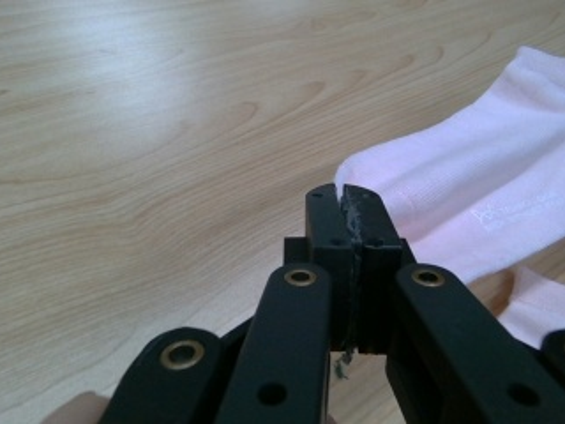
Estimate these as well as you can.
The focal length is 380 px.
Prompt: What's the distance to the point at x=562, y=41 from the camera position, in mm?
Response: It's about 341 millimeters away.

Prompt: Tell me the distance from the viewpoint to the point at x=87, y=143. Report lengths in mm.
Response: Maybe 192 millimeters.

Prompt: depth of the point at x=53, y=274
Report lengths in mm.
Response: It's roughly 153 millimeters from the lens.

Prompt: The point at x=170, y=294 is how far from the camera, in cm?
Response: About 15.5 centimeters.

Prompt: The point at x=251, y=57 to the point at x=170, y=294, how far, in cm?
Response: 16.8 centimeters or so.

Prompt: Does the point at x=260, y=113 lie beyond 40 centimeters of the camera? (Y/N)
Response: N

